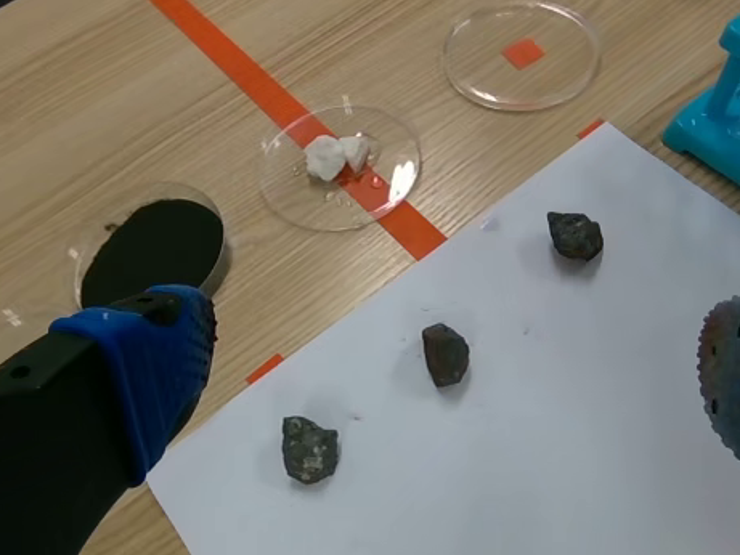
What's the depth to the spot at pixel [642, 549]? Measure in mm. Answer: 234
Distance of the spot at pixel [432, 47] from the lens? Measure in mm. Answer: 397
Which is closer to where the photo was taken from, the spot at pixel [721, 392] or the spot at pixel [636, 5]? Answer: spot at pixel [721, 392]
